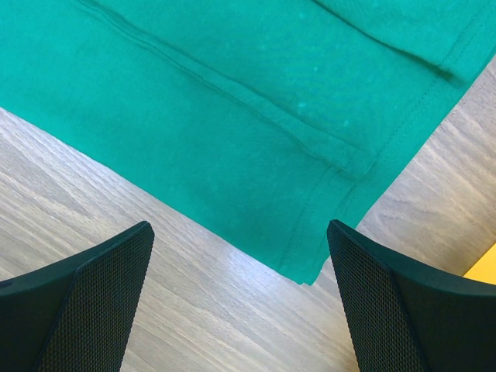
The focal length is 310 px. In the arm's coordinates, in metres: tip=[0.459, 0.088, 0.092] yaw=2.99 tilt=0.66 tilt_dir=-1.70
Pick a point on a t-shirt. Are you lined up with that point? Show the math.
T-shirt: pixel (256, 116)
Where the gripper would land if it went straight down: (244, 196)
Error right in the picture ≈ 0.009 m
Error up in the picture ≈ 0.054 m
Picture right, in the arm's axes = (cos(yaw), sin(yaw)) = (cos(2.99), sin(2.99)) = (-0.989, 0.151)
Picture up, in the arm's axes = (-sin(yaw), cos(yaw)) = (-0.151, -0.989)
Move = error right × picture right + error up × picture up = 0.009 × (-0.989, 0.151) + 0.054 × (-0.151, -0.989) = (-0.017, -0.052) m
New position = tip + move = (0.459, 0.088) + (-0.017, -0.052) = (0.442, 0.036) m
Length of the move = √((-0.017)² + (-0.052)²) = 0.055 m
Lined up (within 0.02 m)? 0.055 ≥ 0.02, so no
